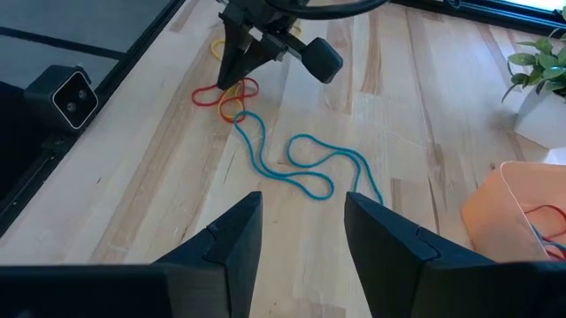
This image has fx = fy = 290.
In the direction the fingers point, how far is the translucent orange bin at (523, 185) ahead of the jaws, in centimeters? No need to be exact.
15

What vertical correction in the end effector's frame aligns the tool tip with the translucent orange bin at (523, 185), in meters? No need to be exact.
down by 0.07

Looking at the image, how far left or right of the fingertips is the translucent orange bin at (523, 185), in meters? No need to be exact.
right by 0.22

